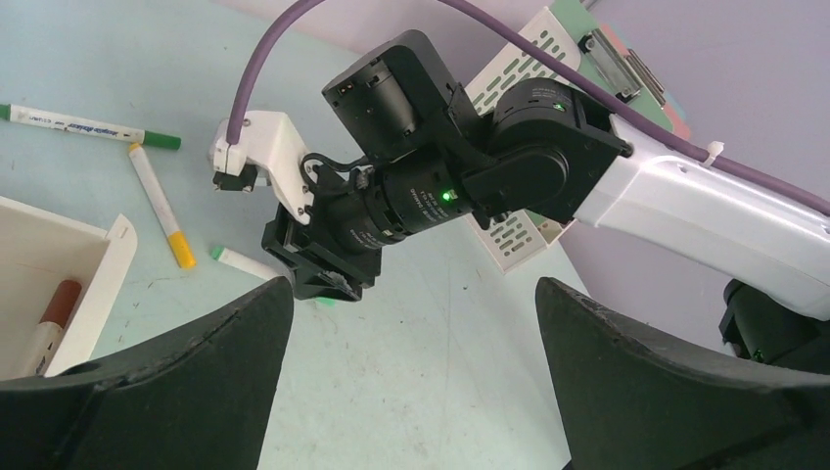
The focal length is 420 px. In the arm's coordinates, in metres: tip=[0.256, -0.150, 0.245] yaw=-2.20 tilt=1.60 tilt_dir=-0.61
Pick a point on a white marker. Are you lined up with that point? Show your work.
White marker: at (177, 240)
Spot straight below the gripper: (203, 444)
Gap right in the image ~ -0.072 m
Gap up in the image ~ 0.142 m
Image right, in the arm's axes = (cos(yaw), sin(yaw)) = (cos(-2.20), sin(-2.20)) = (-0.589, -0.808)
Image up, in the arm's axes = (-sin(yaw), cos(yaw)) = (0.808, -0.589)
Move = gap right * image right + gap up * image up = -0.072 * (-0.589, -0.808) + 0.142 * (0.808, -0.589) = (0.157, -0.025) m
Goal = tip + move = (0.256, -0.150) + (0.157, -0.025) = (0.413, -0.175) m
Distance to move = sqrt(0.157**2 + (-0.025)**2) = 0.159 m
Lined up (within 0.02 m)? 0.159 >= 0.02, so no
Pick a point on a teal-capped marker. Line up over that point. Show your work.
Teal-capped marker: at (22, 115)
Spot straight below the gripper: (203, 444)
Gap right in the image ~ -0.205 m
Gap up in the image ~ 0.196 m
Image right, in the arm's axes = (cos(yaw), sin(yaw)) = (cos(-2.20), sin(-2.20)) = (-0.589, -0.808)
Image up, in the arm's axes = (-sin(yaw), cos(yaw)) = (0.808, -0.589)
Move = gap right * image right + gap up * image up = -0.205 * (-0.589, -0.808) + 0.196 * (0.808, -0.589) = (0.279, 0.050) m
Goal = tip + move = (0.256, -0.150) + (0.279, 0.050) = (0.535, -0.100) m
Distance to move = sqrt(0.279**2 + 0.050**2) = 0.283 m
Lined up before the move (within 0.02 m)? 0.283 >= 0.02, so no
